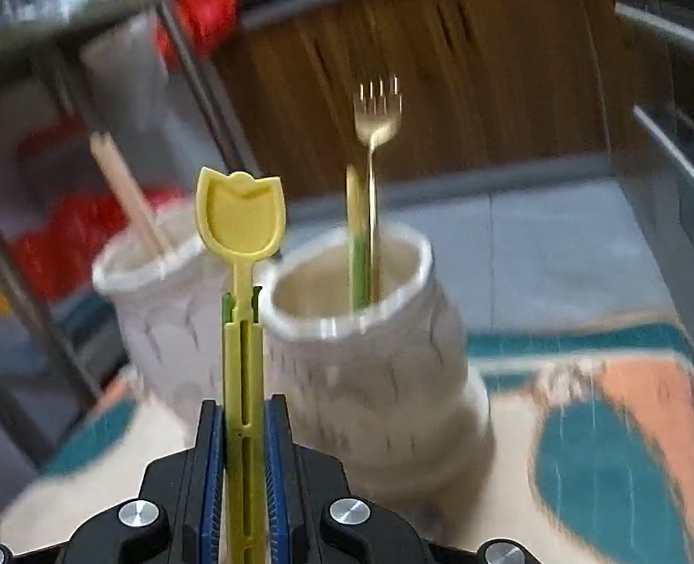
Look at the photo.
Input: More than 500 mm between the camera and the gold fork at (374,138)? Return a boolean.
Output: false
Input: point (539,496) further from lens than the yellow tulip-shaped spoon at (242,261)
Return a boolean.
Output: true
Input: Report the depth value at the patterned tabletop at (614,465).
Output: 217 mm
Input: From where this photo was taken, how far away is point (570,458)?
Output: 231 mm
